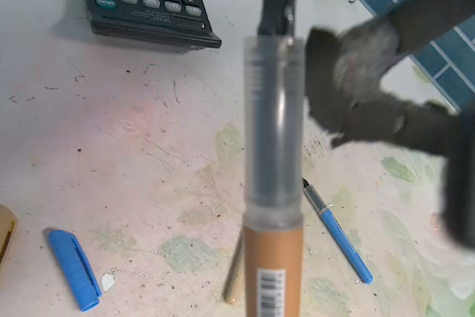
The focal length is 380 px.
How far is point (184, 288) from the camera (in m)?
0.310
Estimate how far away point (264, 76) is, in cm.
6.2
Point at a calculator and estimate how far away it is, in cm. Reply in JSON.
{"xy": [146, 4], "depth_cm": 37.9}
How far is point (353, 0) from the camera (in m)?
0.599
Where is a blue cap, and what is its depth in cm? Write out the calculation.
Pixel: (74, 264)
Opposite edges: (57, 230), (94, 305)
Size in pixels = √((94 - 57)² + (305 - 230)²) = 84 px
True size ≈ 5.8 cm
Depth = focal length · true size / size in pixels = 380 · 5.8 / 84 = 26.2 cm
